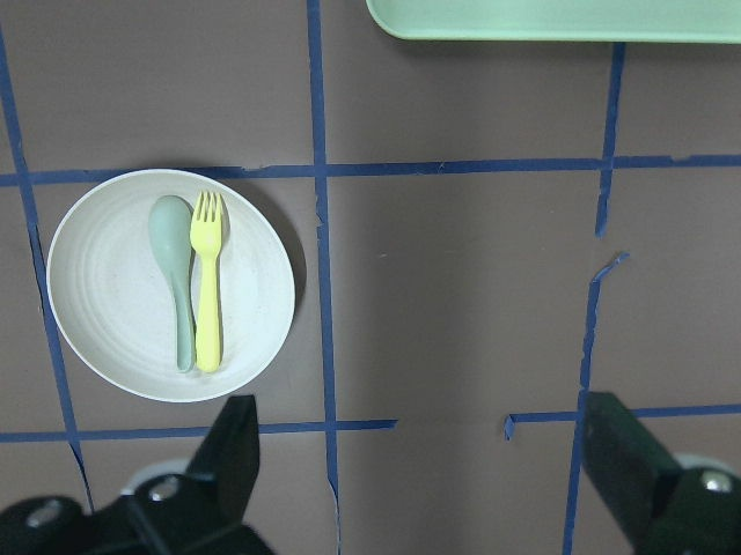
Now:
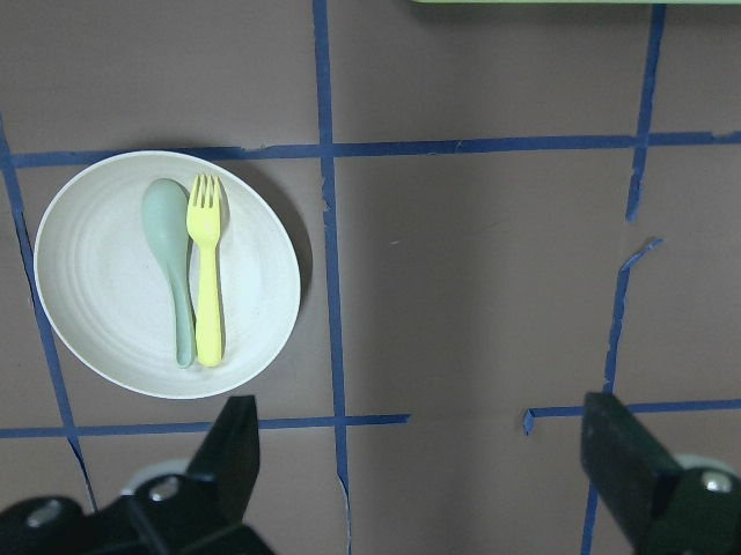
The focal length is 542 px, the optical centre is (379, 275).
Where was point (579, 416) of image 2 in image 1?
[557, 421]
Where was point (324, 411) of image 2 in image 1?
[316, 415]
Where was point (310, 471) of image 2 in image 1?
[302, 475]
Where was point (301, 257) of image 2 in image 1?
[296, 268]
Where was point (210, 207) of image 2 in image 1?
[212, 221]
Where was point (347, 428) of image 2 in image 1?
[338, 433]
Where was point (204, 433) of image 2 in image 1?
[202, 435]
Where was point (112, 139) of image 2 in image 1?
[124, 158]
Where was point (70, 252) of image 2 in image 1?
[79, 263]
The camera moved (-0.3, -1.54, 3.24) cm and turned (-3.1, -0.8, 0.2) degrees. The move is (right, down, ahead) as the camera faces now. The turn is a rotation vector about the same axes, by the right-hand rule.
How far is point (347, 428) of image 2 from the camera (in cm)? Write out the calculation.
Match in image 1: (338, 433)
Lens distortion: small
With the camera's turn undone = (338, 433) rotated by (3.1, 0.8, -0.2) degrees = (347, 402)
Disparity in y = 402 − 428 = -26 px
Pixels from centre = 402 − 275 = 127 px
Depth = (focal length × move down − pixels from centre × move ahead) / disparity = (542 × (-1.54) − 127 × 3.24) / (-26) = (-834.68 − 411.48) / (-26) = -1246.16 / (-26) = 47.9 cm
